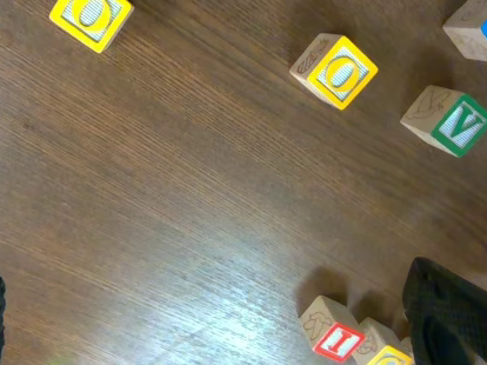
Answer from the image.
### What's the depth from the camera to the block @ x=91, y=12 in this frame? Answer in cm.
I'd say 19.1 cm.

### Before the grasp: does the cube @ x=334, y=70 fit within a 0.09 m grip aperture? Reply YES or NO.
YES

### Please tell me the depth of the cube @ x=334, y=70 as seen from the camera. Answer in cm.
Roughly 21.2 cm from the viewpoint.

